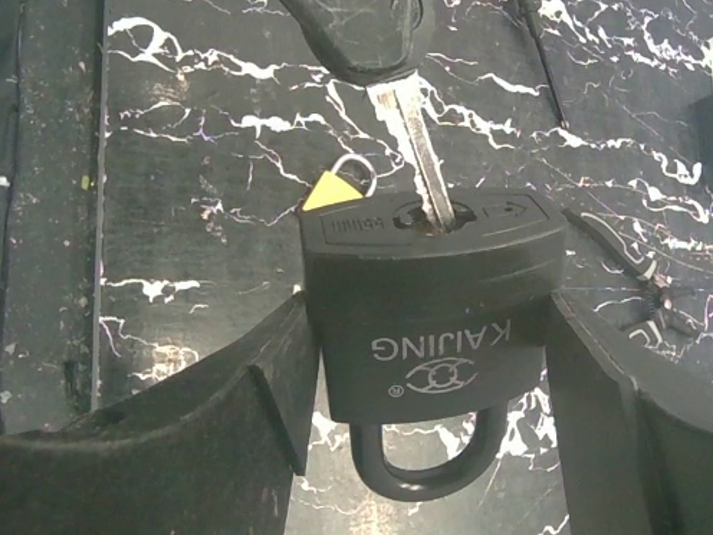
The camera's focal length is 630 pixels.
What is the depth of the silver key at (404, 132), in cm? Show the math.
True size ≈ 3.0 cm
Opposite edges: (391, 81), (428, 219)
Apparent size = √((428 − 391)² + (219 − 81)²) = 143 px
Depth = focal length × true size / apparent size = 630 × 3.0 / 143 = 13.2 cm
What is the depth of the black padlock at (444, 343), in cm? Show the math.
True size ≈ 4.7 cm
Opposite edges: (322, 353), (539, 337)
Apparent size = √((539 − 322)² + (353 − 337)²) = 218 px
Depth = focal length × true size / apparent size = 630 × 4.7 / 218 = 13.6 cm
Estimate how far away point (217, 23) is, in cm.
35.8
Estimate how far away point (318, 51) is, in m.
0.12
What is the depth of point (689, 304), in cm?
55.6
